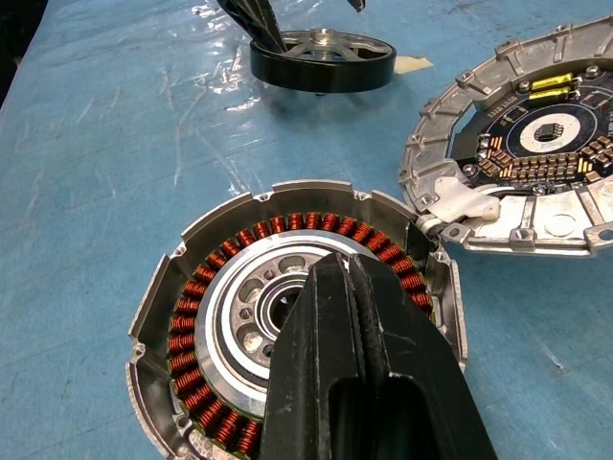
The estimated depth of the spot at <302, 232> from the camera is 13 centimetres.
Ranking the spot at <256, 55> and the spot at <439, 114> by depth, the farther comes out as the spot at <256, 55>.
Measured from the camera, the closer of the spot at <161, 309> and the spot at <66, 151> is the spot at <161, 309>.
